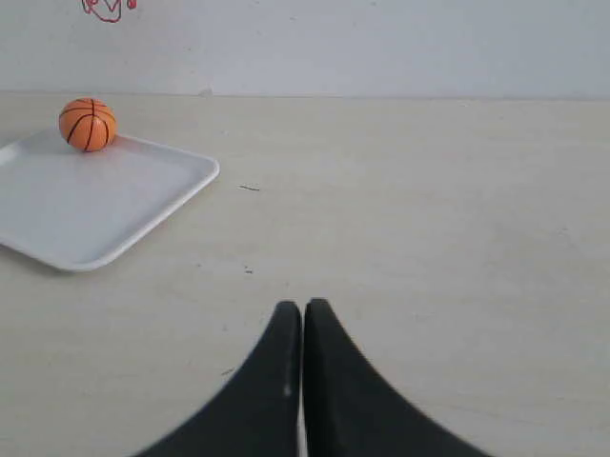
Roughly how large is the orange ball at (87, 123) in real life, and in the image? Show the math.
Physical size ≈ 5.9 cm
Edges: (81, 98), (94, 150)
Size in the image = √((94 − 81)² + (150 − 98)²) = 54 px
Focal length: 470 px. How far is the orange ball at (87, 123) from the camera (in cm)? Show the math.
Depth = focal length × physical size ÷ size in the image = 470 × 5.9 ÷ 54 = 51.4 cm
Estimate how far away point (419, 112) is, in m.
0.63
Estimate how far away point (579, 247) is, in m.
0.40
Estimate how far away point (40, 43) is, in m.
0.67
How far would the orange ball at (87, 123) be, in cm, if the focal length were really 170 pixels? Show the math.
Depth = focal length × physical size ÷ size in the image = 170 × 5.9 ÷ 54 = 18.6 cm
